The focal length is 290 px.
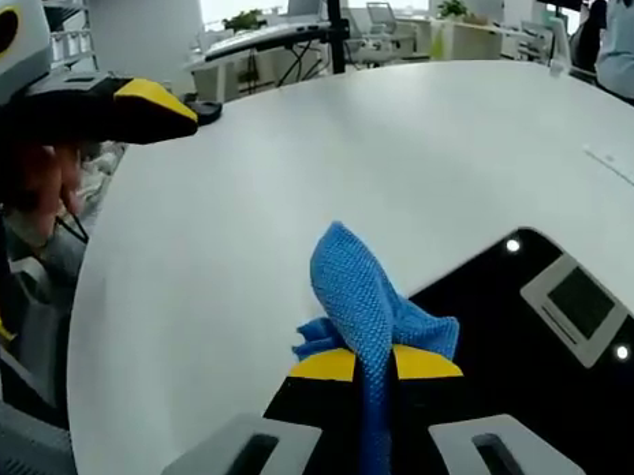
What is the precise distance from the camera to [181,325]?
0.163 metres

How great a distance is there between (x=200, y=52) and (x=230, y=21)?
47.0 centimetres

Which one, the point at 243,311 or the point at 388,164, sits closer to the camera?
the point at 243,311

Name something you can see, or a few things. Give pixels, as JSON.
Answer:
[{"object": "mirror", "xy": [562, 350]}]

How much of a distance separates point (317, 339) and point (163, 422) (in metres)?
0.103

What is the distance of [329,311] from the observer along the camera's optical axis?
11.8 centimetres

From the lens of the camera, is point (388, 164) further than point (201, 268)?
Yes

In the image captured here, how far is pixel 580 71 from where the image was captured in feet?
3.385

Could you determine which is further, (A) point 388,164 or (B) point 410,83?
(B) point 410,83

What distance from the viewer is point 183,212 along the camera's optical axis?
0.818 ft

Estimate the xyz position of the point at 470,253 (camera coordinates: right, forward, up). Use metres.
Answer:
(0.098, 0.166, -0.011)

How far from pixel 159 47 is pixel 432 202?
457.6 centimetres

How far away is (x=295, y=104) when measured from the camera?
411 mm

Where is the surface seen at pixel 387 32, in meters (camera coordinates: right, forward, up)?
(0.828, 2.986, 2.688)

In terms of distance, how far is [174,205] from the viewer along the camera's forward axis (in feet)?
0.853

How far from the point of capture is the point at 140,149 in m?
0.411

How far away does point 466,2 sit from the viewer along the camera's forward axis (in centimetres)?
348.3

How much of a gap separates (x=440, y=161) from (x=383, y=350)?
0.205 metres
